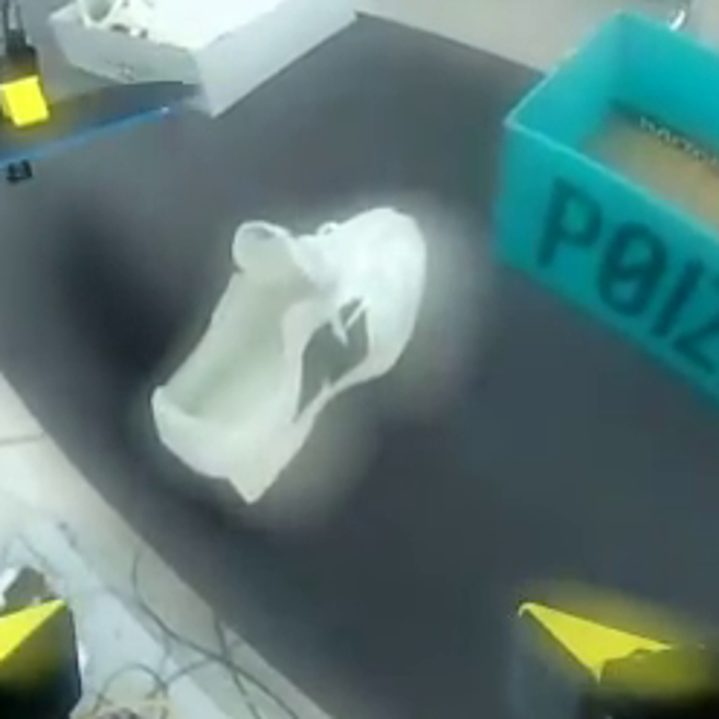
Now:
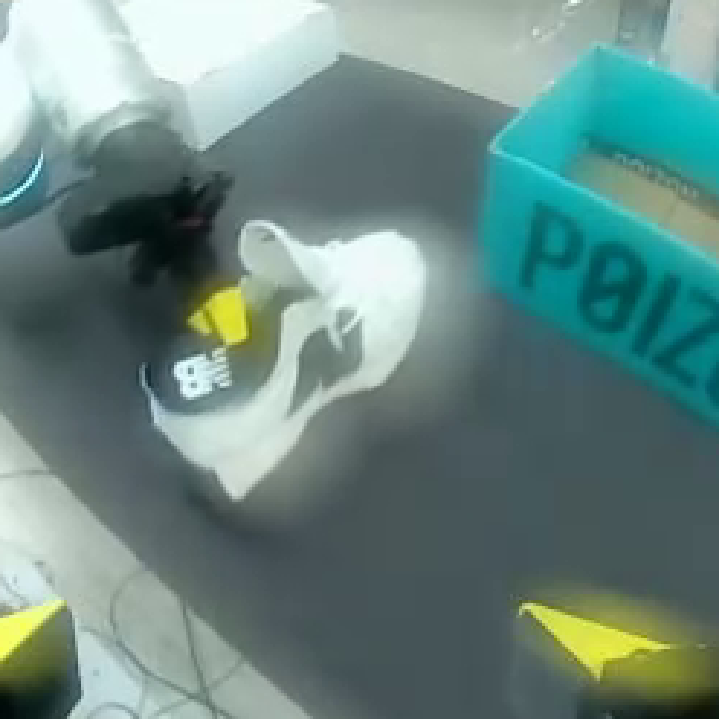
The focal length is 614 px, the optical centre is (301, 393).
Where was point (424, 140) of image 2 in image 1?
[444, 104]
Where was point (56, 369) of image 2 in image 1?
[68, 346]
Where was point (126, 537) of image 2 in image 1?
[137, 518]
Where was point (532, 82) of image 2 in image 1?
[555, 45]
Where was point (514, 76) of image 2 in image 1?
[538, 34]
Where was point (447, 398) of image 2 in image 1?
[461, 378]
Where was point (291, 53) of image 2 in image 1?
[306, 15]
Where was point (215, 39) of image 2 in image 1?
[227, 1]
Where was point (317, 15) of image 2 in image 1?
out of view
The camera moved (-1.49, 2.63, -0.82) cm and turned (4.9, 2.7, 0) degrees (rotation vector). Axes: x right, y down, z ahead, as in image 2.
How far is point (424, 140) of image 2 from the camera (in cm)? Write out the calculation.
Match in image 1: (444, 104)
Lens distortion: too large to triangulate
Depth ≈ 70.2 cm
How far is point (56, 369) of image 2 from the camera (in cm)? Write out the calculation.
Match in image 1: (68, 346)
Lens distortion: too large to triangulate
Depth ≈ 57.9 cm
